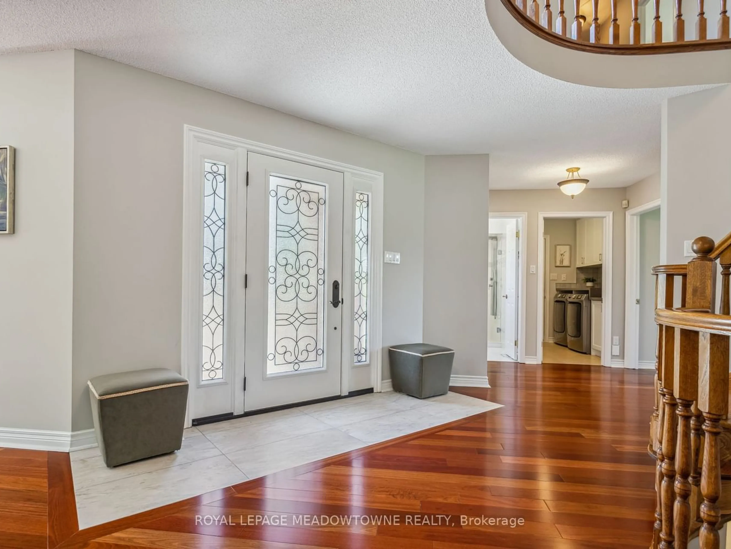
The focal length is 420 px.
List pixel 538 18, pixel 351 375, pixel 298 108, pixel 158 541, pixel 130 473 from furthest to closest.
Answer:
pixel 351 375 > pixel 298 108 > pixel 538 18 > pixel 130 473 > pixel 158 541

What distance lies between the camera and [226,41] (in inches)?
95.3

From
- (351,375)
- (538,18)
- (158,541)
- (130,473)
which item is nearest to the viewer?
(158,541)

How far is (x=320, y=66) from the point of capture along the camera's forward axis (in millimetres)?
2686

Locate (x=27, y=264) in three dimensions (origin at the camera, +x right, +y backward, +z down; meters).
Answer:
(-2.07, -2.56, -0.06)

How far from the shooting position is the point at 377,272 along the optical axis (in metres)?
4.08

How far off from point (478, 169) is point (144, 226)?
3.20m

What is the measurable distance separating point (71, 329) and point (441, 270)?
10.7 ft

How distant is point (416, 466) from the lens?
2.42 meters

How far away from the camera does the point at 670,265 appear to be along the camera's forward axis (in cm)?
202

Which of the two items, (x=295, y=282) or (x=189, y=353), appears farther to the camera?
(x=295, y=282)

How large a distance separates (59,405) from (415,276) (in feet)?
10.2

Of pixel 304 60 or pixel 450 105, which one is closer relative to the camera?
pixel 304 60

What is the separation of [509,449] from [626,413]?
152 centimetres

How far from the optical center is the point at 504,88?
2.96 metres

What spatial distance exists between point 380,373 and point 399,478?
6.06 feet

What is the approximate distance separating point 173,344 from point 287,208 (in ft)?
4.46

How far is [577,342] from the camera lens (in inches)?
276

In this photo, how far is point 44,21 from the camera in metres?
2.25

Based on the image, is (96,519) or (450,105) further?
(450,105)

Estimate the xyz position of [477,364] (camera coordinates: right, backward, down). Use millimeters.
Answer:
(1174, -4447, 935)

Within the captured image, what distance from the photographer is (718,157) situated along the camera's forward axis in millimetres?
2856

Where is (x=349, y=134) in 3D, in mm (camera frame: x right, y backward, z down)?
(-146, -3893, -1286)
